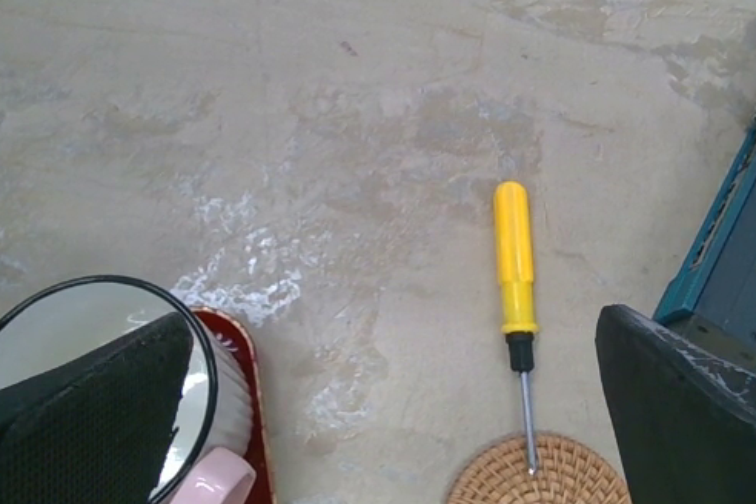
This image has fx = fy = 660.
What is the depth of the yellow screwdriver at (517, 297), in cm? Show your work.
Actual size ≈ 14.6 cm
Opposite edges: (509, 181), (529, 471)
Apparent size = √((529 - 509)² + (471 - 181)²) = 291 px
Distance from the camera = focal length × actual size / apparent size = 660 × 14.6 / 291 = 33.1 cm
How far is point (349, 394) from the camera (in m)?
0.328
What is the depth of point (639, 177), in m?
0.375
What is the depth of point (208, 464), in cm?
22.8
